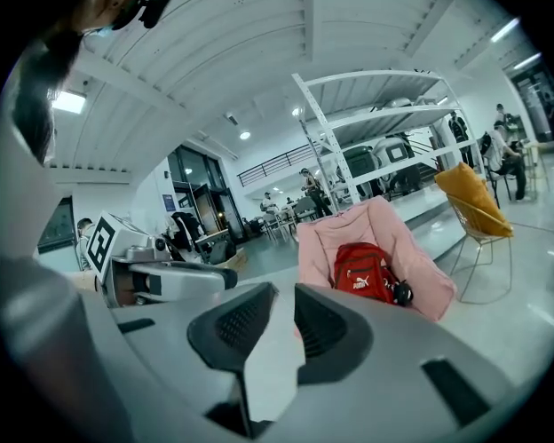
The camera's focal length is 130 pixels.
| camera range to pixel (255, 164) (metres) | 6.23 |
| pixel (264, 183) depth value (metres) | 6.29 |
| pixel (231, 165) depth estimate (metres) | 6.32 |
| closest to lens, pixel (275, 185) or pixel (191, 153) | pixel (191, 153) |
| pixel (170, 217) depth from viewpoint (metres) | 2.52 |
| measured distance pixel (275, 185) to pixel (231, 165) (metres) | 2.52 |
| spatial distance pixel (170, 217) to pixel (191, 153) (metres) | 3.50 |
